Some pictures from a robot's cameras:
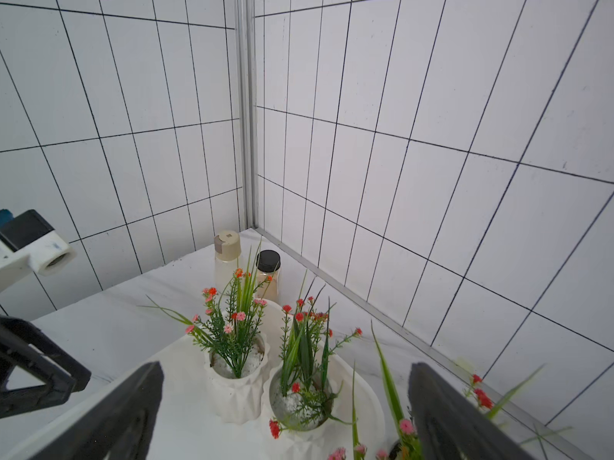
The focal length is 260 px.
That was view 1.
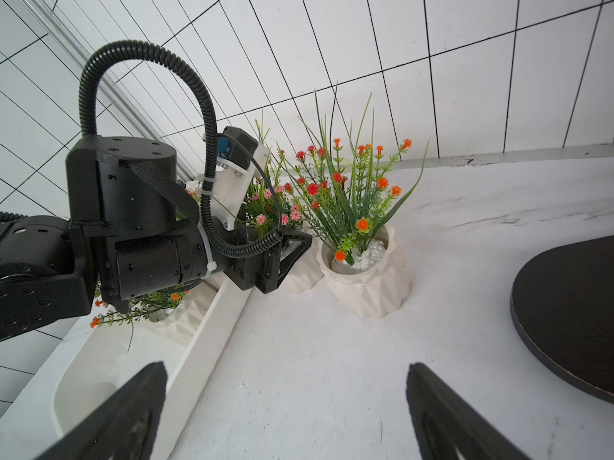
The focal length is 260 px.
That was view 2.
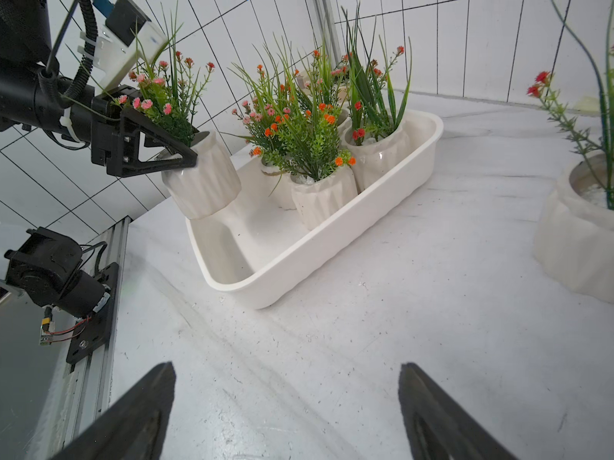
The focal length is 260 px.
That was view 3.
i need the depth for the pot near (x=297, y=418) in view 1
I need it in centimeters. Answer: 27.1 centimeters
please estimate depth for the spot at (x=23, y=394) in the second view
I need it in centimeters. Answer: 50.7 centimeters
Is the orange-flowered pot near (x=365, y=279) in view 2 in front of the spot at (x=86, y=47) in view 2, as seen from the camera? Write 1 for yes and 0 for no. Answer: 1
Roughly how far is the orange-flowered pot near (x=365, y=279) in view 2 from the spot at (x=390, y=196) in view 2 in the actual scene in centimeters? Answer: 7.7 centimeters
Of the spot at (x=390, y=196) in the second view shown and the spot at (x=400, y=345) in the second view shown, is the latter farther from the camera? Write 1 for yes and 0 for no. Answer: 1
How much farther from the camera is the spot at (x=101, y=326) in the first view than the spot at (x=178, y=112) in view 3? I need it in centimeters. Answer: 14.6 centimeters
